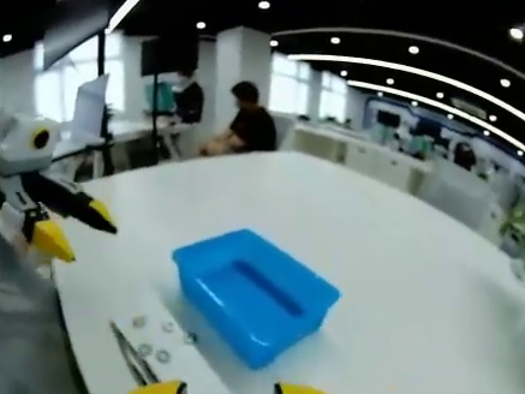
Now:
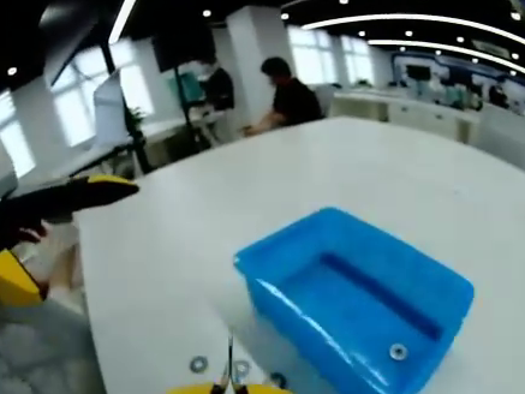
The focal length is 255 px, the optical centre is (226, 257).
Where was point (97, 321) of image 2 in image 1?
[64, 287]
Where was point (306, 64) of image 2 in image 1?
[281, 92]
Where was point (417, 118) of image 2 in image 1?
[372, 161]
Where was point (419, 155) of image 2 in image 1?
[351, 196]
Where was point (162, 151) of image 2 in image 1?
[123, 151]
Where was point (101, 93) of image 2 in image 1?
[88, 86]
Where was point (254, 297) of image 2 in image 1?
[182, 282]
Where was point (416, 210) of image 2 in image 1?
[326, 240]
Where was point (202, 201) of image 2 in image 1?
[154, 207]
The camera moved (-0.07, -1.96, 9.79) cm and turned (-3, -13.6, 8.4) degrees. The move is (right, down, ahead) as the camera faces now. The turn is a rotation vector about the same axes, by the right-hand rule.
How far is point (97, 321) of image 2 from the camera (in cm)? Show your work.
Same point in image 1: (64, 287)
Lens distortion: too large to triangulate
Estimated depth: about 25.5 cm
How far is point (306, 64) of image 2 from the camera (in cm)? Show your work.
Same point in image 1: (281, 92)
Lens distortion: too large to triangulate
Estimated depth: about 341.5 cm
